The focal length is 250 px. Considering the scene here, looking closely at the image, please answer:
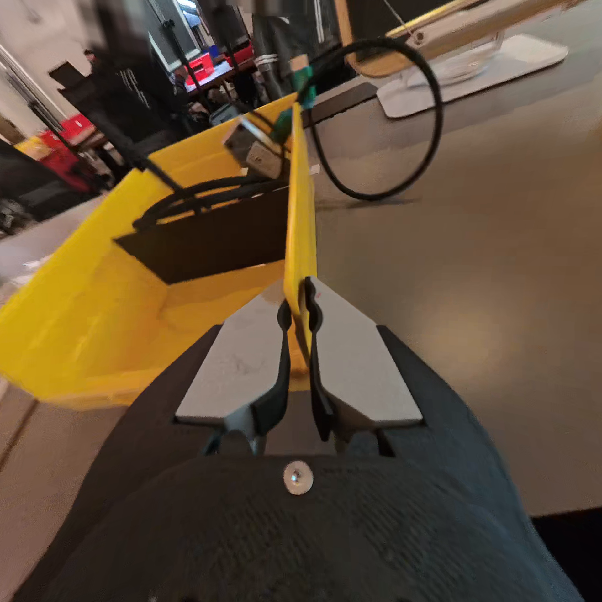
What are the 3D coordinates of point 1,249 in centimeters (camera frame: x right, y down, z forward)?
(-81.3, -14.0, 68.6)

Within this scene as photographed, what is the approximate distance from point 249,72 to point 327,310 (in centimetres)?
265.9

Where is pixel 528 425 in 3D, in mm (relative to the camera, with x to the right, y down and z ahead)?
(117, 64, 130)

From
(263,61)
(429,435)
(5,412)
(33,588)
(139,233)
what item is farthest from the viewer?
(263,61)

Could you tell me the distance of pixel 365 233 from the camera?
25.7 centimetres

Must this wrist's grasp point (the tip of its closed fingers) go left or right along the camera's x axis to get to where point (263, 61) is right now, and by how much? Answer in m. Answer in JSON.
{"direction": "left", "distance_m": 0.199}

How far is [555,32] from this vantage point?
380 millimetres

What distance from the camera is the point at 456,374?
15.5 centimetres

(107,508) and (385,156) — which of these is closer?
(107,508)

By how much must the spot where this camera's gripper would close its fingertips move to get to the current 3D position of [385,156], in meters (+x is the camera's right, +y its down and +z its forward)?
(0.112, -0.176, 0.181)

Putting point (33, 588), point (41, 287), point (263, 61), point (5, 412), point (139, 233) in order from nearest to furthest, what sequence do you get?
point (33, 588)
point (41, 287)
point (139, 233)
point (5, 412)
point (263, 61)

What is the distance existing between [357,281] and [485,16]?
310 millimetres

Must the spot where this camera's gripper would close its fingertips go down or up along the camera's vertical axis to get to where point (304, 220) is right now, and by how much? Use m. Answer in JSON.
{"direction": "up", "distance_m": 0.044}

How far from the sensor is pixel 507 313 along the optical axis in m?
0.166

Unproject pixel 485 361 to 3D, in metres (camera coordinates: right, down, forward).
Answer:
(0.113, 0.037, 0.154)

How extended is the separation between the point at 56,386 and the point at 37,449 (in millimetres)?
104

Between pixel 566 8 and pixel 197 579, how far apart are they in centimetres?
77.6

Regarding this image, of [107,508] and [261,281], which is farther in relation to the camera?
[261,281]

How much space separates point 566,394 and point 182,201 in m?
0.310

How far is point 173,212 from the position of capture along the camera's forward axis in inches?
9.20

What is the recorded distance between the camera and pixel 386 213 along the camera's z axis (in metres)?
0.264

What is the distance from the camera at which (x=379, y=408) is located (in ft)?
0.219

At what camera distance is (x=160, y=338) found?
0.254 metres

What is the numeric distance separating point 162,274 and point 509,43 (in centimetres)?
62.7

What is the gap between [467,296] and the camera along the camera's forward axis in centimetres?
18.3

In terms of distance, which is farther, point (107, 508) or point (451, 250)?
point (451, 250)

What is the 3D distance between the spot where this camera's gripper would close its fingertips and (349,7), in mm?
352
